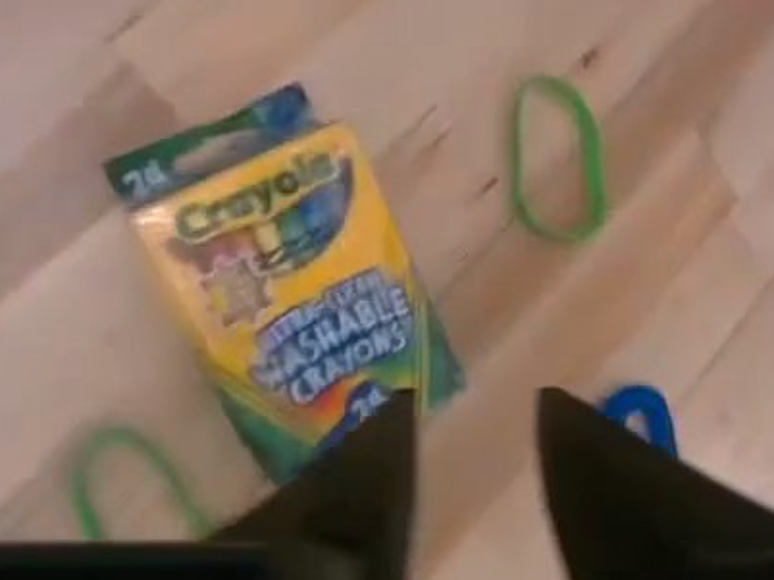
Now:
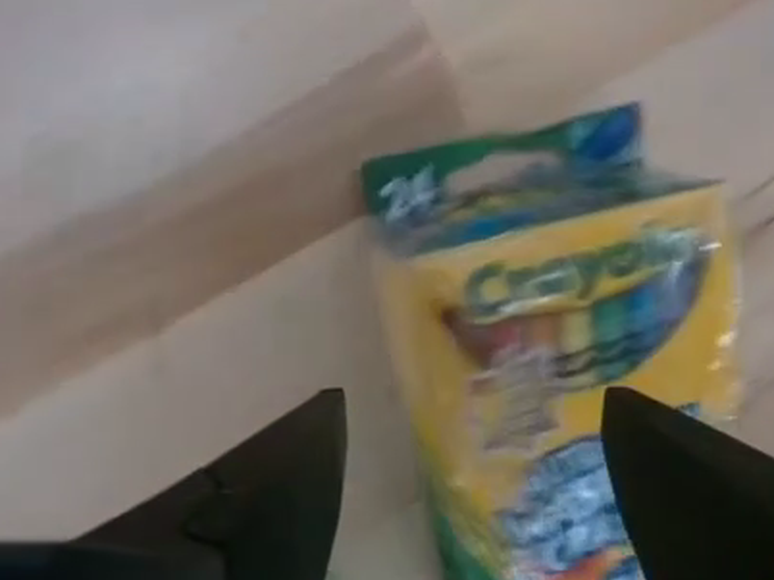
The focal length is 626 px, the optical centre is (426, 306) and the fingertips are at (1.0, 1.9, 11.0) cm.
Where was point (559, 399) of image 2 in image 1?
[268, 283]
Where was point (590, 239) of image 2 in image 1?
[256, 174]
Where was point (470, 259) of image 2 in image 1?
[172, 204]
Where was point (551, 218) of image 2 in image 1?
[225, 167]
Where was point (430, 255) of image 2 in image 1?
[144, 208]
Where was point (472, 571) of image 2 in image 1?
[249, 416]
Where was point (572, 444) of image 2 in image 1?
[287, 312]
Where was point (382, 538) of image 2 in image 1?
[187, 409]
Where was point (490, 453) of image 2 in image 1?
[228, 329]
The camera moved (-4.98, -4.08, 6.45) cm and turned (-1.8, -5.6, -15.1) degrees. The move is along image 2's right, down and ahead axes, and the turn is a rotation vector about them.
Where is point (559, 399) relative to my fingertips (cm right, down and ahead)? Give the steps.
Same point in image 1: (268, 283)
Lens distortion: small
Without the rotation = (268, 283) rotated by (1.8, 5.6, 15.1) degrees = (344, 232)
Shift in x = 344 − 559 = -215 px
Pixels from centre = 344 − 426 = -82 px
Depth = (focal length × move right − pixels from centre × move ahead) / shift = (626 × (-4.98) − (-82) × 6.45) / (-215) = (-3117.48 − (-528.9)) / (-215) = -2588.58 / (-215) = 12.0 cm
Right of the camera = (x − centre x) × depth / focal length = (559 − 426) × 12.0 / 626 = 2.5 cm
Down from the camera = (y − centre y) × depth / focal length = (399 − 306) × 12.0 / 626 = 1.8 cm
Offset = (right, down, depth) − fingertips = (2.5, 1.8, 12.0) − (1.0, 1.9, 11.0) = (1.5, -0.1, 1.0) cm
Between the fingers? maybe
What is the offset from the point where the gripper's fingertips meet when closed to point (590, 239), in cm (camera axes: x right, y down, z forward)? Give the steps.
Same point in image 1: (256, 174)
Lens distortion: small
Without the rotation = (256, 174) rotated by (1.8, 5.6, 15.1) degrees = (360, 125)
Shift in x = 360 − 590 = -230 px
Pixels from centre = 360 − 426 = -66 px
Depth = (focal length × move right − pixels from centre × move ahead) / shift = (626 × (-4.98) − (-66) × 6.45) / (-230) = (-3117.48 − (-425.7)) / (-230) = -2691.78 / (-230) = 11.7 cm
Right of the camera = (x − centre x) × depth / focal length = (590 − 426) × 11.7 / 626 = 3.1 cm
Down from the camera = (y − centre y) × depth / focal length = (239 − 306) × 11.7 / 626 = -1.3 cm
Offset = (right, down, depth) − fingertips = (3.1, -1.3, 11.7) − (1.0, 1.9, 11.0) = (2.1, -3.2, 0.7) cm
Between the fingers? no
